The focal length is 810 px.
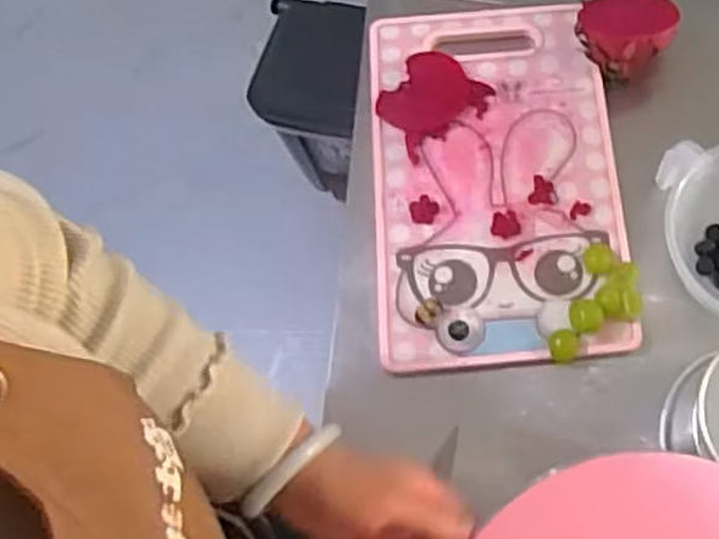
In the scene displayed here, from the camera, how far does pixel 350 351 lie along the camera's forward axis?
2.449 feet

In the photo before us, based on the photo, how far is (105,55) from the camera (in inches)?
83.25

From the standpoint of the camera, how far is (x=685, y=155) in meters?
0.649

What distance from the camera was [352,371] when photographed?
2.430ft

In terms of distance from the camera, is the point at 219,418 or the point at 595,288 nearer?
the point at 219,418

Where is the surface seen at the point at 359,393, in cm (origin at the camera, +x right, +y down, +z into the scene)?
(0.3, 10.7, 72.9)

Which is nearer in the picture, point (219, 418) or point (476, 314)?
point (219, 418)

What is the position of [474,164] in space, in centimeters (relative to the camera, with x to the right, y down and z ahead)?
(10.8, -9.9, 75.5)

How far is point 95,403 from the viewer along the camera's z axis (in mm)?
391

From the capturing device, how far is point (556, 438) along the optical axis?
0.705 metres

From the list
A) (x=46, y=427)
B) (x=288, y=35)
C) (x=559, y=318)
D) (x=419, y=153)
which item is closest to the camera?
(x=46, y=427)

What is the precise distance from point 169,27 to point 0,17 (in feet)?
1.241

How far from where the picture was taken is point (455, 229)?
73.4 centimetres

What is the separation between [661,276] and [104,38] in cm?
170.8

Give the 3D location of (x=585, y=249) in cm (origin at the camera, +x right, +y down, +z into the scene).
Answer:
(20.1, -1.7, 70.3)

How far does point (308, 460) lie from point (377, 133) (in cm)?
35.4

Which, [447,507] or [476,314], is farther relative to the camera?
[476,314]

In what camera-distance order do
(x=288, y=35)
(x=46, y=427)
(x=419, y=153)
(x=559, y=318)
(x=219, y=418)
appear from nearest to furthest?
(x=46, y=427) < (x=219, y=418) < (x=559, y=318) < (x=419, y=153) < (x=288, y=35)

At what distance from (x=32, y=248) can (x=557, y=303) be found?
0.409 meters

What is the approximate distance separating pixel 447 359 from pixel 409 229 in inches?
4.88

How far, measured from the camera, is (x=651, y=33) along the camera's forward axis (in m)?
0.702

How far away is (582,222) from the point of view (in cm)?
71.2

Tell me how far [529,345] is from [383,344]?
12.5cm
